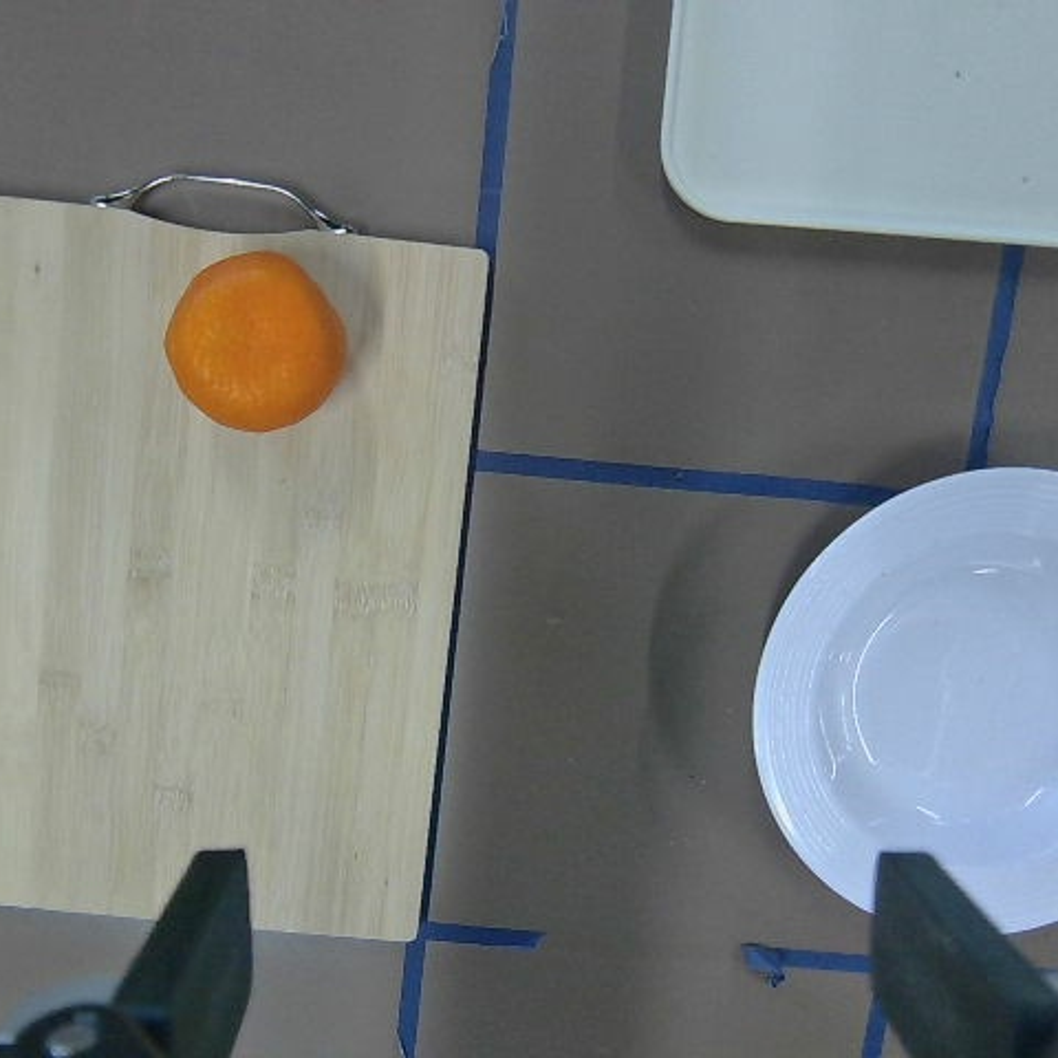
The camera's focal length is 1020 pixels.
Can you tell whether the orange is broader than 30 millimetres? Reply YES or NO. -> YES.
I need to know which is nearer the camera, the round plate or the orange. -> The orange.
